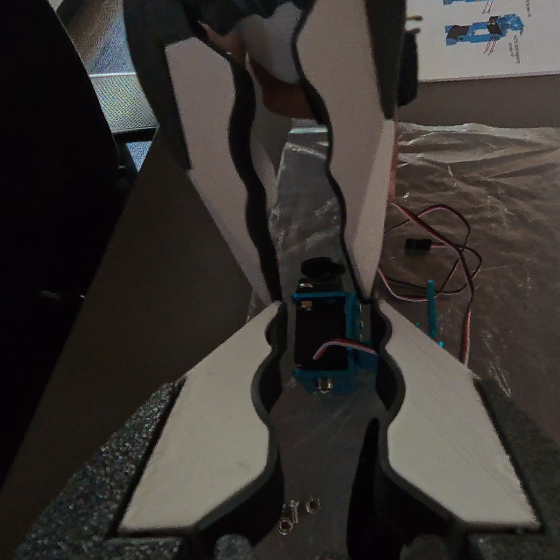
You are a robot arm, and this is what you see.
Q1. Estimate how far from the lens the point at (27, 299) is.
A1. 266 mm.

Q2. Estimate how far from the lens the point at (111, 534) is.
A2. 60 mm.

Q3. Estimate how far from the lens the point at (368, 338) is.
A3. 192 mm.

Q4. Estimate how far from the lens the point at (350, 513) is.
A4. 160 mm.

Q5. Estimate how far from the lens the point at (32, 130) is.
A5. 277 mm.

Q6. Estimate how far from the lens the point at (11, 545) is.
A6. 192 mm.

